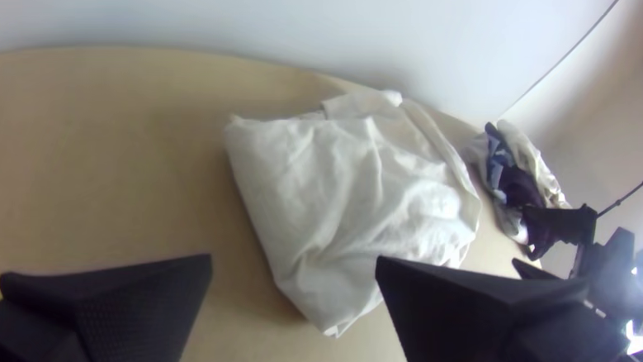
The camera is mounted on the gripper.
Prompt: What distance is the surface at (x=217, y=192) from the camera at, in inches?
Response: Approximately 10.1 inches.

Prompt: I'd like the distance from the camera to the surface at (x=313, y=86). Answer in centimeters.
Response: Somewhere near 42.2 centimeters.

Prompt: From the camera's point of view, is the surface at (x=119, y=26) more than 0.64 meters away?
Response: nope

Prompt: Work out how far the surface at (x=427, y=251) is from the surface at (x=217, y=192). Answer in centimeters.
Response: Best guess: 22.3 centimeters.

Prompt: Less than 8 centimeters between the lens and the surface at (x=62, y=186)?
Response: nope

